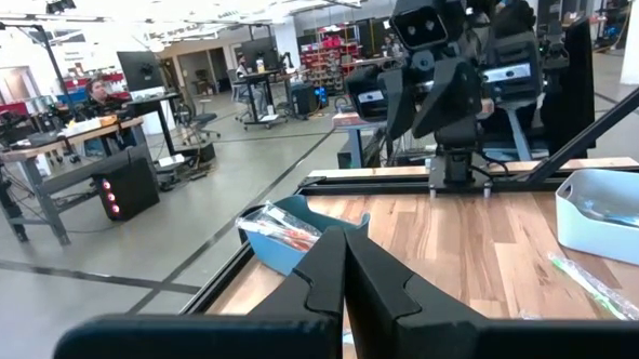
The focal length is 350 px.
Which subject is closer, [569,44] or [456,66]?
[456,66]

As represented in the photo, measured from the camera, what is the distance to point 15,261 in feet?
9.164

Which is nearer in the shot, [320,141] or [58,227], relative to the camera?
[58,227]

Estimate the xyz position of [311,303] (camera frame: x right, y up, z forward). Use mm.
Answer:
(-1, -22, 61)

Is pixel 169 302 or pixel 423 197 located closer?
pixel 423 197

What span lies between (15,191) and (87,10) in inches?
103.49

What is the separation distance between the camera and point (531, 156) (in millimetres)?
1664

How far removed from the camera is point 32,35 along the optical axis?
164.37 inches

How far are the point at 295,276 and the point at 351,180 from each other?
824mm

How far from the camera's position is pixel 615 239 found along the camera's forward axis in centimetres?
46.5

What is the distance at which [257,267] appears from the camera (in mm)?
604

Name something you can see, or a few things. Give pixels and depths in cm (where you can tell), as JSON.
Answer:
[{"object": "clear bin", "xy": [612, 212]}, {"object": "teal bin", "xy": [275, 252], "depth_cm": 54.6}]

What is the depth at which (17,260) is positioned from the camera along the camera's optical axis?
2808 mm

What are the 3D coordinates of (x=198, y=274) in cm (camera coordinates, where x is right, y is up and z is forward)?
(-77.9, -60.9, 221.0)

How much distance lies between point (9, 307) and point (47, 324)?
1.600 ft

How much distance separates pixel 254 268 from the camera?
602 mm

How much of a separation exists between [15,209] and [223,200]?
189.6 centimetres

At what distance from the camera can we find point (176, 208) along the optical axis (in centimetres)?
341.7
